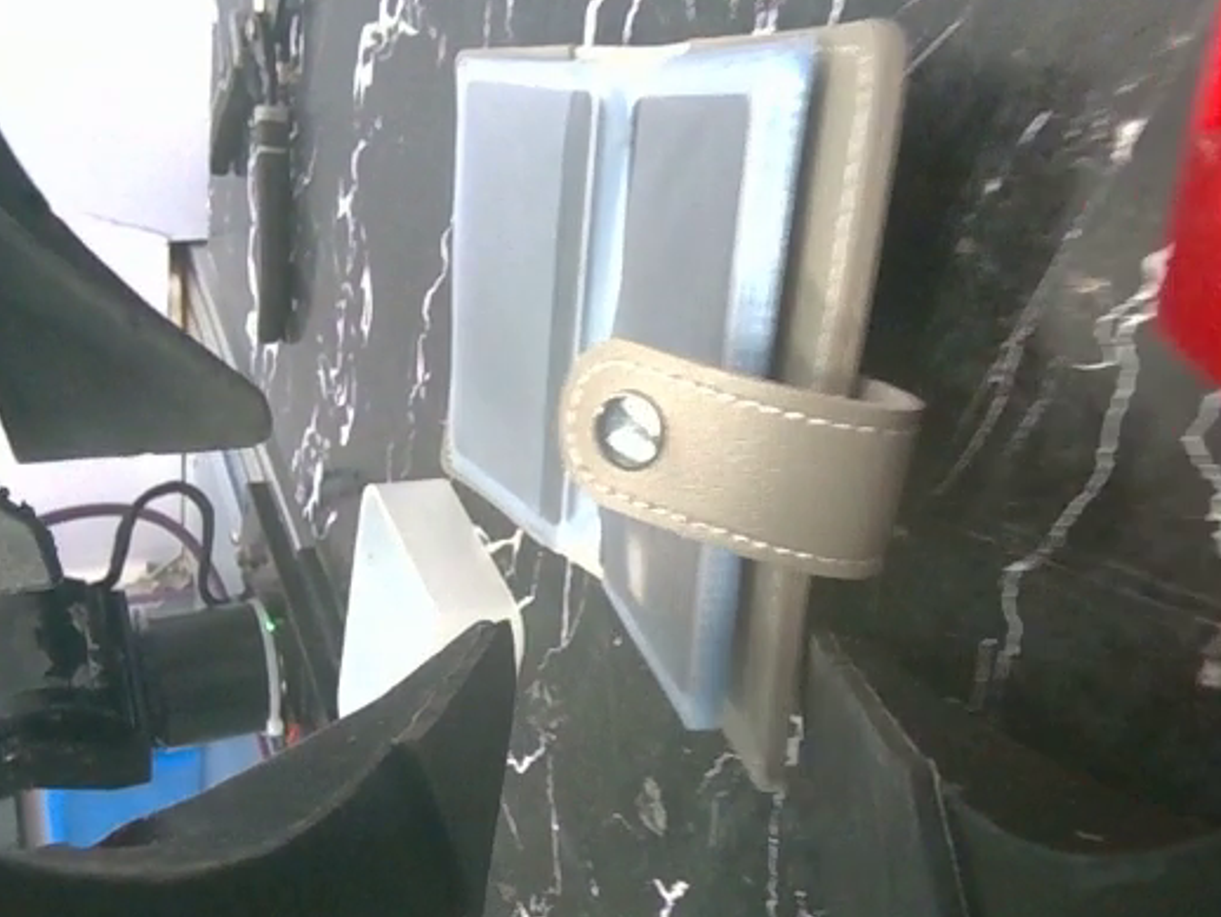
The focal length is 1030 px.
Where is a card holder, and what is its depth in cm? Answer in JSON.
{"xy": [670, 432], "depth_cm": 12.0}
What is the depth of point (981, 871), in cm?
6.5
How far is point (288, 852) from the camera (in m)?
0.07
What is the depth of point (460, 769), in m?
0.11
